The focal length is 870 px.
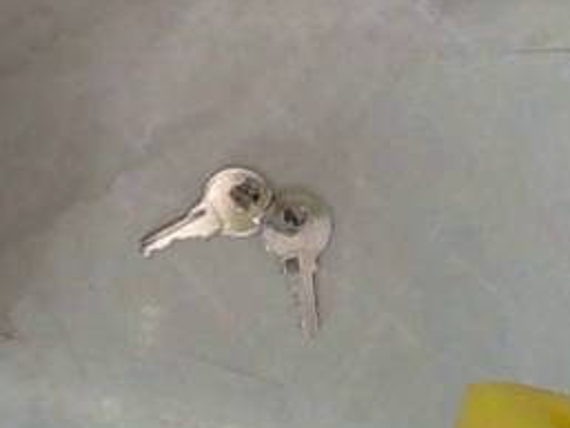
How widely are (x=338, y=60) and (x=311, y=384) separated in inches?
2.68

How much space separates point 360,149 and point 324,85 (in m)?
0.014

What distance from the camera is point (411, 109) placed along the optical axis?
173 mm

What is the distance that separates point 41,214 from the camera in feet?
0.613

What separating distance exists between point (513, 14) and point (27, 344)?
12.4cm

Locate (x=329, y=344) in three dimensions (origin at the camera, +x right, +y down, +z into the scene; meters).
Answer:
(0.008, 0.027, 0.188)

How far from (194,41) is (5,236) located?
0.061 meters

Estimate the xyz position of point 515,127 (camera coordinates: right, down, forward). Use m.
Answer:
(0.043, -0.017, 0.172)

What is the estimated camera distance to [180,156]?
180 mm

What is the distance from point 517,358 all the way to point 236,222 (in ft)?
0.200

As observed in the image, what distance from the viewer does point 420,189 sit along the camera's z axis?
177 mm

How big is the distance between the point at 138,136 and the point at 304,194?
36mm

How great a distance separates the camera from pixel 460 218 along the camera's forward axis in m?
0.178

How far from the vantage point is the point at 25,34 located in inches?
6.93

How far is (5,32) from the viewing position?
6.95 inches

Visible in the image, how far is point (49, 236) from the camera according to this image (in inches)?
7.41

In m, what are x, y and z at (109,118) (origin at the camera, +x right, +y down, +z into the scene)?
(-0.037, -0.020, 0.179)

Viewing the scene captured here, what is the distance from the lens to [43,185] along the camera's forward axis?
18.5 cm
